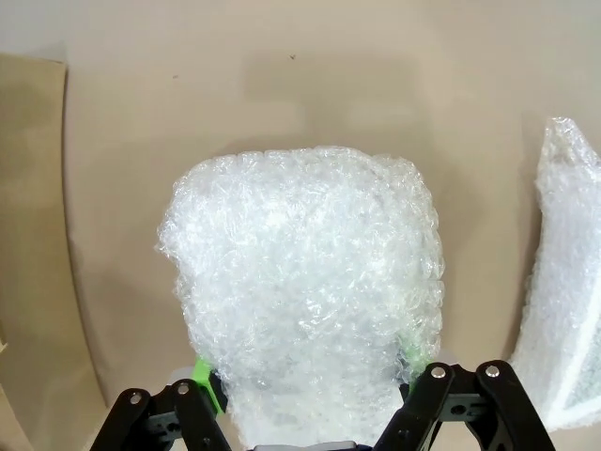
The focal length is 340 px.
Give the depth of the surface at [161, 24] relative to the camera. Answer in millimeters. 138 mm.
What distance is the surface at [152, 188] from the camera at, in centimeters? 16.2 cm.
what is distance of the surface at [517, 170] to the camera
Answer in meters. 0.153 m.
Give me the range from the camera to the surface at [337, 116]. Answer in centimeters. 15.0 cm.
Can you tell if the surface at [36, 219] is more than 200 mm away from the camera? Nope.
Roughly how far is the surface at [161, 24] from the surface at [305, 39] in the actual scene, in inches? 2.9 in.
